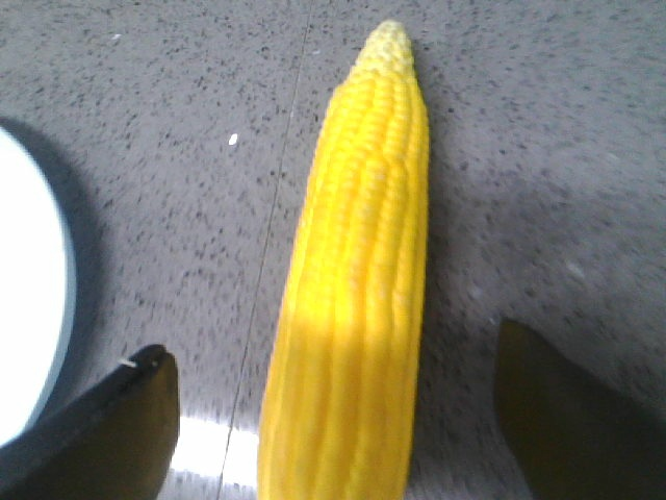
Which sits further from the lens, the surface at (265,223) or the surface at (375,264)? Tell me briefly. The surface at (265,223) lies farther out.
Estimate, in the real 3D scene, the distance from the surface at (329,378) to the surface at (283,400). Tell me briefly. Just about 17 mm.
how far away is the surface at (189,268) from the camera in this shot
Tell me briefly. Its depth is about 221 mm.
